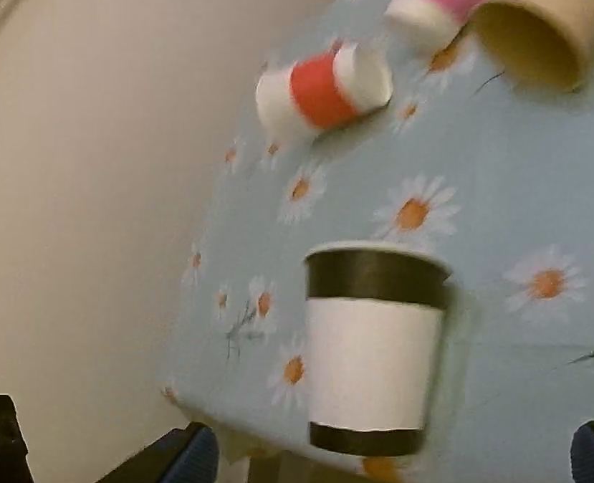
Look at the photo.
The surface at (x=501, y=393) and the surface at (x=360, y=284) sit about 3.2in from each other.
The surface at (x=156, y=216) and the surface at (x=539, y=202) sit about 28.5in from each other.
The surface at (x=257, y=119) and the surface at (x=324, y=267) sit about 14.5in from each other.
